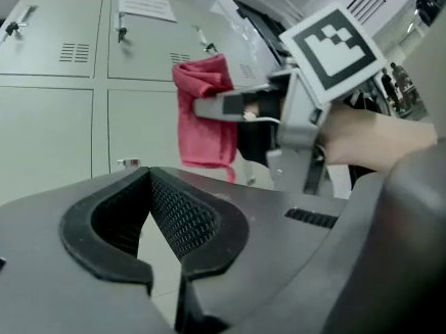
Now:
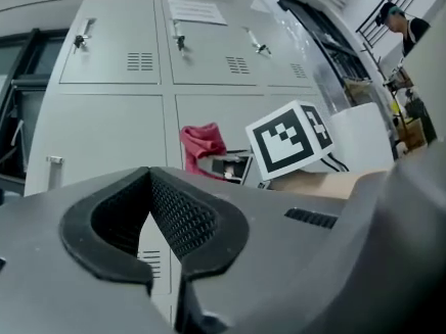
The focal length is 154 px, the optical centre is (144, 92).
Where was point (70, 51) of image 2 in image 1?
[2, 39]
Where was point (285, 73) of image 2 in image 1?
[233, 72]
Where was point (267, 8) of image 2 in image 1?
[224, 12]
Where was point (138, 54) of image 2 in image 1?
[74, 45]
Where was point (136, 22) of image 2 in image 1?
[79, 13]
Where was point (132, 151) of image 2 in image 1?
[54, 151]
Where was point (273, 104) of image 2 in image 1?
hidden
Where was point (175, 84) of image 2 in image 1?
[109, 78]
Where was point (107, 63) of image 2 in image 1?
[39, 54]
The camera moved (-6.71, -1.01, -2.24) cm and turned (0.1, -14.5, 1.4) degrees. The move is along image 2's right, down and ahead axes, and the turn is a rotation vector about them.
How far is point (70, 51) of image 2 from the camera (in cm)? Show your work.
In image 1: (2, 39)
Lens distortion: too large to triangulate
Depth by eye ~ 42.2 cm
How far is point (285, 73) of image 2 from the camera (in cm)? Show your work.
In image 1: (233, 72)
Lens distortion: too large to triangulate
Depth by eye ~ 41.8 cm
